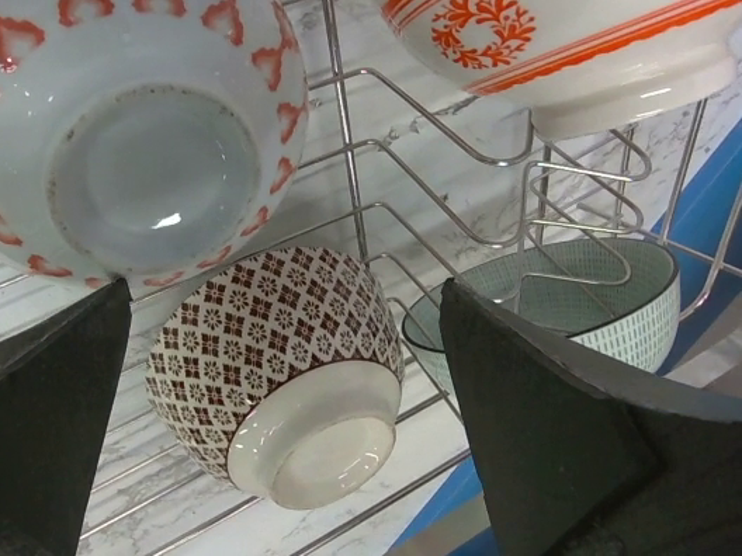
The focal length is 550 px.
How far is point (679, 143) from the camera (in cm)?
36.6
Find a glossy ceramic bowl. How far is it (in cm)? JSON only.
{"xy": [97, 72], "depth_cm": 11.0}
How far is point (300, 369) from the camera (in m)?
0.192
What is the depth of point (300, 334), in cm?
19.6
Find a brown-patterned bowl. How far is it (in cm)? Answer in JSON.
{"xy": [274, 369], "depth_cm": 19.1}
